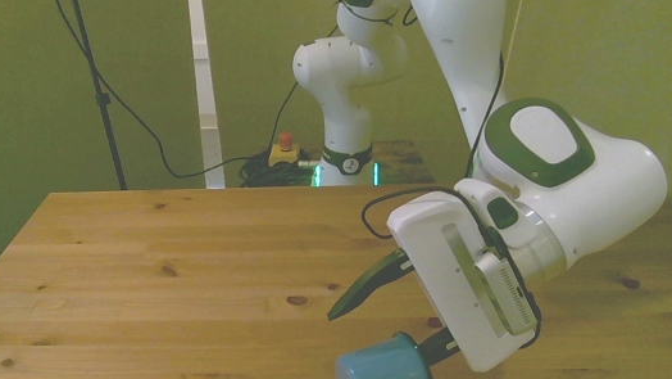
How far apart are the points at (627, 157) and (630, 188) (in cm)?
3.2
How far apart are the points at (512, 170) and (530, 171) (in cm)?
1.8
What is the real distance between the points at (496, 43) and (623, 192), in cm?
26.2
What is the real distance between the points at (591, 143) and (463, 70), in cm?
21.1
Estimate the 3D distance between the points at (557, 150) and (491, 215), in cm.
9.4
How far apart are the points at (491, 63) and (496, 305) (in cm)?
32.5
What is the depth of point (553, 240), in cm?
47.6
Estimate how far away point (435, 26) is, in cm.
63.6
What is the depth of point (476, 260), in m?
0.503
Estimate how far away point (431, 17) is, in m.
0.635
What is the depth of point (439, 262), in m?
0.498
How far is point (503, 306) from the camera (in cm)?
51.7
